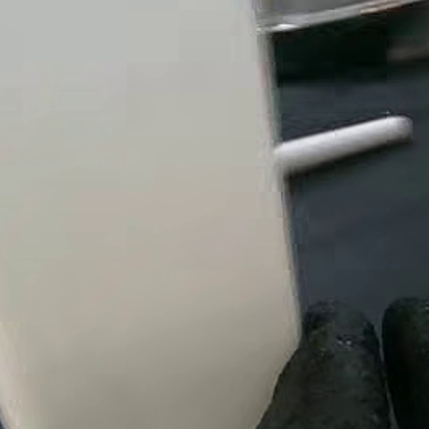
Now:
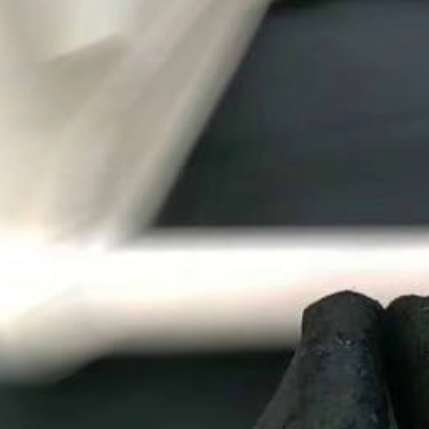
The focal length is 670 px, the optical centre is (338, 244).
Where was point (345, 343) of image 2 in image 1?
on the gripper
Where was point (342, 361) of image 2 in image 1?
on the gripper
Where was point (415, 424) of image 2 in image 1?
on the gripper
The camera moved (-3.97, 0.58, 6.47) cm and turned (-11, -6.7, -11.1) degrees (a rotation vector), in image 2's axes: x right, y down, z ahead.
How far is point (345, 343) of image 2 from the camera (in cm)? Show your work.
In image 1: it moves with the camera, so can't triangulate
Depth by eye ≈ 8.1 cm
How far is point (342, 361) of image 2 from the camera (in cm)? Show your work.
In image 1: it moves with the camera, so can't triangulate
Depth by eye ≈ 7.7 cm
